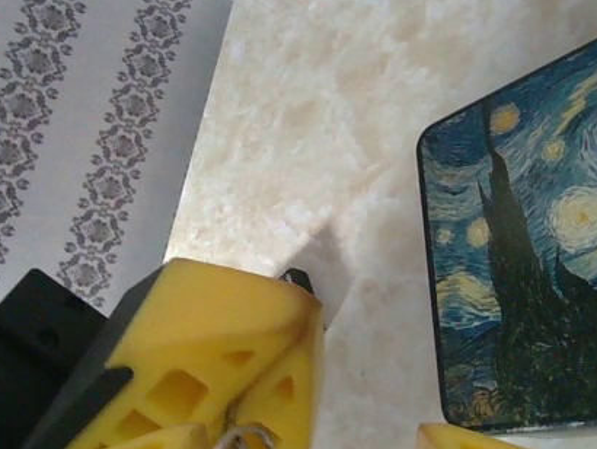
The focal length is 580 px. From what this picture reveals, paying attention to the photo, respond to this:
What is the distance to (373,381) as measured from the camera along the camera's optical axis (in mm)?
429

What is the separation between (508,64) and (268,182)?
278 mm

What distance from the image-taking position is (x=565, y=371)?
24.3cm

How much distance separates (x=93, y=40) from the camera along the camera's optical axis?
75.6 centimetres

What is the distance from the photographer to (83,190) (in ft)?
2.46

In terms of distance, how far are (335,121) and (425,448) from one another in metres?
0.49

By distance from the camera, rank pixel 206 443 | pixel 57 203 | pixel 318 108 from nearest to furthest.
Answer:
pixel 206 443
pixel 318 108
pixel 57 203

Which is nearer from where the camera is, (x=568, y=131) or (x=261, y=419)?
(x=261, y=419)

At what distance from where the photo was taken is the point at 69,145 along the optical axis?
2.420 feet

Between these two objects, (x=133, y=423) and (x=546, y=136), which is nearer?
(x=133, y=423)

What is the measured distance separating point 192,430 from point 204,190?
642 millimetres

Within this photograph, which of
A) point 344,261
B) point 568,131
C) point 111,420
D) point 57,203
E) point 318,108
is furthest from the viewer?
point 57,203

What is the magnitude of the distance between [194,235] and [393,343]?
0.35m

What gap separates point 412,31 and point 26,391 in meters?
0.45

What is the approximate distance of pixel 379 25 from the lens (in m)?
0.55

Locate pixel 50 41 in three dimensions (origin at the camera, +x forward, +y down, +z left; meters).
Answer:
(0.721, -0.228, 0.310)

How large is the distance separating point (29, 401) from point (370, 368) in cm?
31.6

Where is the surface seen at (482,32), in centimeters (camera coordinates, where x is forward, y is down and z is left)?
(44.7, -15.0, -14.4)

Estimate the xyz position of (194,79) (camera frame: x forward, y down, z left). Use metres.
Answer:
(0.848, -0.213, 0.153)

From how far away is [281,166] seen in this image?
0.60 m

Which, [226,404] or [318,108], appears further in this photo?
[318,108]

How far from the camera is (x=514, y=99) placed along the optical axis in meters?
0.30

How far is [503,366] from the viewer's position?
266mm
